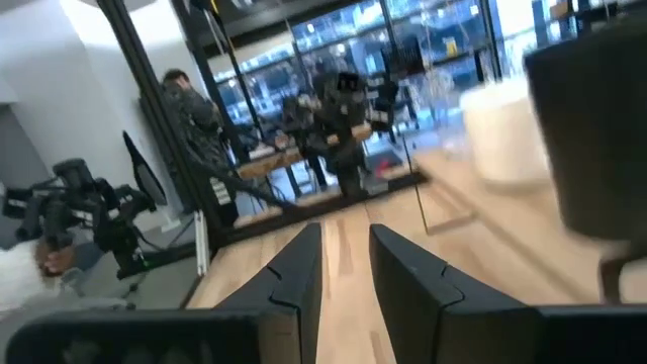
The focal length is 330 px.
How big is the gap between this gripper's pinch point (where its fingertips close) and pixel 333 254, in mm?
527

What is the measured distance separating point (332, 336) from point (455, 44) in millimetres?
4502

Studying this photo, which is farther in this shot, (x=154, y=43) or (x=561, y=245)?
(x=154, y=43)

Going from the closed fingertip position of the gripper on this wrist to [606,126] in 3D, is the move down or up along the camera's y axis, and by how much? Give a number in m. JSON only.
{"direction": "up", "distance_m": 0.049}

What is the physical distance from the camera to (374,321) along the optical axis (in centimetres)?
42.2

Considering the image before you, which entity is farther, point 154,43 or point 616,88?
point 154,43

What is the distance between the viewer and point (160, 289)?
725 millimetres

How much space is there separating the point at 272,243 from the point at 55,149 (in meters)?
3.820

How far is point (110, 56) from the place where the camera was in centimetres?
366.9

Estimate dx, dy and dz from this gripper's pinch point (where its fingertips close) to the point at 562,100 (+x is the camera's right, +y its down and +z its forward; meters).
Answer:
(0.128, -0.065, 0.079)

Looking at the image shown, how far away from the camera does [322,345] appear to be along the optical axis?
0.411 meters

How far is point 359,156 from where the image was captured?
775 mm

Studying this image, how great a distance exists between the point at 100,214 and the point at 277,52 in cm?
382.7

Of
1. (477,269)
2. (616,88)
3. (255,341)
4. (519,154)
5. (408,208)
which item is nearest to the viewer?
(255,341)

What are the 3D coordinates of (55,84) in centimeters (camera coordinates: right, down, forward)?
(-272.6, -98.6, 330.7)

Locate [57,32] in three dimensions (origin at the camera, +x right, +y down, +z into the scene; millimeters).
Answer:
(-2637, -1471, 3225)

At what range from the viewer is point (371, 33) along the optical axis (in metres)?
4.139

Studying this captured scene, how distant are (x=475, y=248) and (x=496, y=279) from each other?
0.081 metres

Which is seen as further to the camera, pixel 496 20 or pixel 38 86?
pixel 496 20

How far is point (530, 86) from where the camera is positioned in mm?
211

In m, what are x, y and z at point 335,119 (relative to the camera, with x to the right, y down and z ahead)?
(0.022, -0.115, 0.614)

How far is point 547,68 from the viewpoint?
7.40 inches

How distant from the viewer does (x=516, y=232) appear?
0.825 ft

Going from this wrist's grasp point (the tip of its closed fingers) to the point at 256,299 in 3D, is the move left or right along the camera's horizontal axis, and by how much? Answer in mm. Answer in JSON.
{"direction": "left", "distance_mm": 23}

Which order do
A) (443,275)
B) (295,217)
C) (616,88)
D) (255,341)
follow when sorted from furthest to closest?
(295,217) > (616,88) > (443,275) > (255,341)

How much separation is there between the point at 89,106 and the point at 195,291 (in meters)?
3.634

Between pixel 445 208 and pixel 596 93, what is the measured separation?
48.8cm
